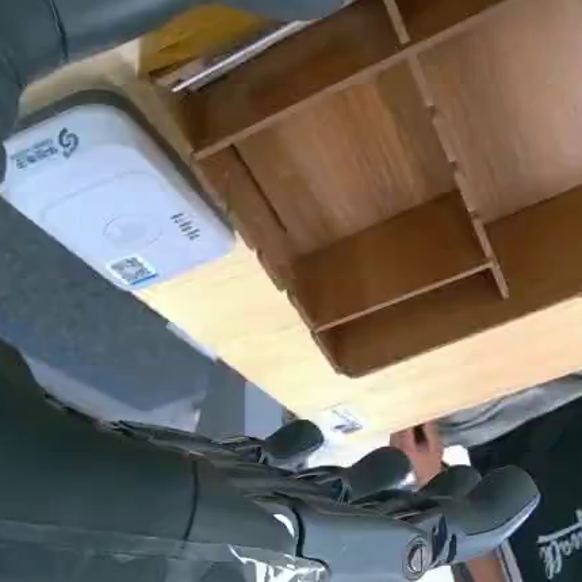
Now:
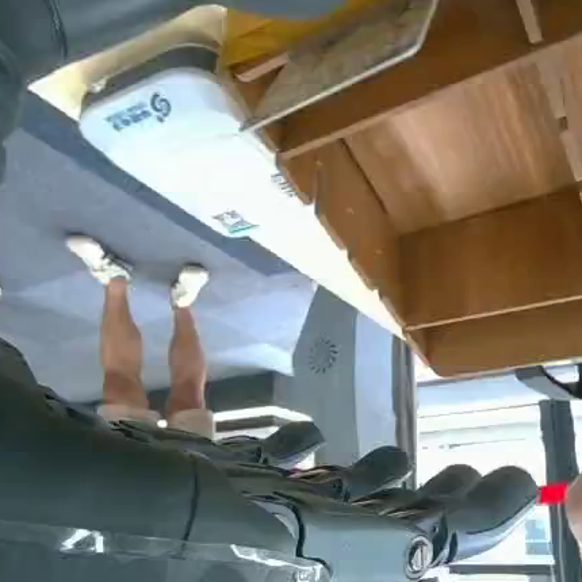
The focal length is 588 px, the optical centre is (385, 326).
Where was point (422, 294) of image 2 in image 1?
[326, 302]
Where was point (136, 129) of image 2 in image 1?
[40, 165]
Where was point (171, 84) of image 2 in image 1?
[79, 119]
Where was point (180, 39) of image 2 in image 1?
[84, 84]
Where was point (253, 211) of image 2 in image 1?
[153, 259]
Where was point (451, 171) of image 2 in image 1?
[341, 194]
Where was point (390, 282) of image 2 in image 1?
[296, 288]
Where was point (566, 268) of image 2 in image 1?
[449, 256]
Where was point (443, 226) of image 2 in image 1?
[338, 242]
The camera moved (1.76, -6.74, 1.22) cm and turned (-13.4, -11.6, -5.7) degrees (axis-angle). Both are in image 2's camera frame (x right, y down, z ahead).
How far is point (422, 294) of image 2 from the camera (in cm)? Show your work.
Same point in image 1: (326, 302)
Lens distortion: small
Without the rotation = (326, 302) rotated by (13.4, 11.6, 5.7) degrees = (456, 160)
Shift in y = 160 − 294 = -134 px
Pixels from centre = 160 − 326 = -166 px
Depth = (focal length × move down − pixels from centre × move ahead) / shift = (588 × (-6.74) − (-166) × 1.22) / (-134) = (-3963.12 − (-202.52)) / (-134) = -3760.6 / (-134) = 28.1 cm
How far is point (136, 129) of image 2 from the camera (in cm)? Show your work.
Same point in image 1: (40, 165)
Lens distortion: small
Without the rotation = (40, 165) rotated by (13.4, 11.6, 5.7) degrees = (184, -2)
Shift in y = -2 − 129 = -131 px
Pixels from centre = -2 − 326 = -328 px
Depth = (focal length × move down − pixels from centre × move ahead) / shift = (588 × (-6.74) − (-328) × 1.22) / (-131) = (-3963.12 − (-400.16)) / (-131) = -3562.96 / (-131) = 27.2 cm
